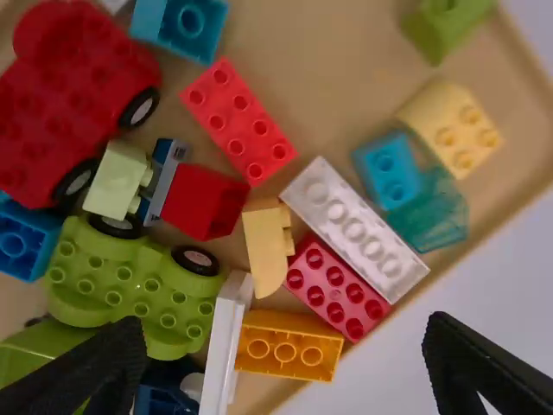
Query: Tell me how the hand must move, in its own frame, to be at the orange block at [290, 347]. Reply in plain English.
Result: Should be 4 mm to the right, 92 mm down and 77 mm forward.
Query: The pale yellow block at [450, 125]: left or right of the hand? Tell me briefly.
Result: For the pale yellow block at [450, 125], it's right.
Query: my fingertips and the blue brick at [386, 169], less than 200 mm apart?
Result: yes
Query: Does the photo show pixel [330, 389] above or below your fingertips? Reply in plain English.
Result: In the photo, pixel [330, 389] is below the fingertips.
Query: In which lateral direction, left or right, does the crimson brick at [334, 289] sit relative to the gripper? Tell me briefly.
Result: Right, I think.
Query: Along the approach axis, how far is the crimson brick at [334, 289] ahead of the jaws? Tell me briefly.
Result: 87 mm in the pointing direction.
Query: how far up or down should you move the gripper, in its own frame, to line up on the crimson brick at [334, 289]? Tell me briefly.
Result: Move the gripper 55 mm down.
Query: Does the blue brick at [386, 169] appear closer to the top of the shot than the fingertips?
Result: Yes.
